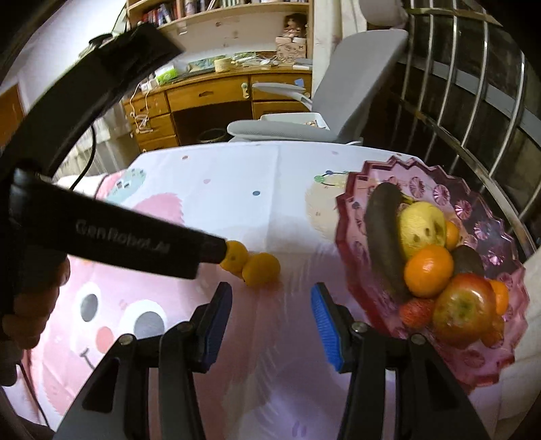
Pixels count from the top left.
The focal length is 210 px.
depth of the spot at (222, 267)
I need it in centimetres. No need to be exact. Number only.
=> 20
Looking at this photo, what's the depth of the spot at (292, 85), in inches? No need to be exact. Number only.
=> 29
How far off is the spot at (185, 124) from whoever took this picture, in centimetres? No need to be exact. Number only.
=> 118
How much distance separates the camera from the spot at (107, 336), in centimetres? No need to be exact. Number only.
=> 16
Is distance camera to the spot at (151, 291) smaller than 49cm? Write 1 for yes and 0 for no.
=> 1
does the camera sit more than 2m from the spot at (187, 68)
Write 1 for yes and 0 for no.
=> 0
